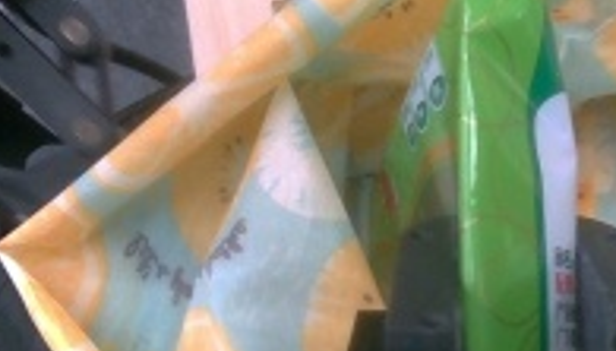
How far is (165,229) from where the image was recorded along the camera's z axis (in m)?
0.158

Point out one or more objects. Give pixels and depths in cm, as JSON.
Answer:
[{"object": "green snack packet", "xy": [500, 83], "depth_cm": 8.3}]

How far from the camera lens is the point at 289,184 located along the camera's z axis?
14.1 centimetres

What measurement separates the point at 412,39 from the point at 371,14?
2.8 cm

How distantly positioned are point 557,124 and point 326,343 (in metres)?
0.075

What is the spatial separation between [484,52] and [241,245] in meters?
0.080

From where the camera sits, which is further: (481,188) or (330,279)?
(330,279)

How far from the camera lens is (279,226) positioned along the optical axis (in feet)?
0.481

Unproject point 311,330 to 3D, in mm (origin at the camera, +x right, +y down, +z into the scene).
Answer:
(1, 32, 142)

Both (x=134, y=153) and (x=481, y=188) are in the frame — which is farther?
(x=134, y=153)

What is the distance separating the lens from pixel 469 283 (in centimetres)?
8.0

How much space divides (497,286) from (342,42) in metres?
0.070

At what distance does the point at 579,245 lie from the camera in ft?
0.276

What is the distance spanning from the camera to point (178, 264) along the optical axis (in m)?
0.159

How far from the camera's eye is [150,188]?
0.479 ft

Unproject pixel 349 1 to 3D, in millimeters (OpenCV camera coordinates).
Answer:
(8, -33, 136)

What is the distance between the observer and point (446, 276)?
0.275 feet

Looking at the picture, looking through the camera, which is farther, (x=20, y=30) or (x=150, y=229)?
(x=20, y=30)
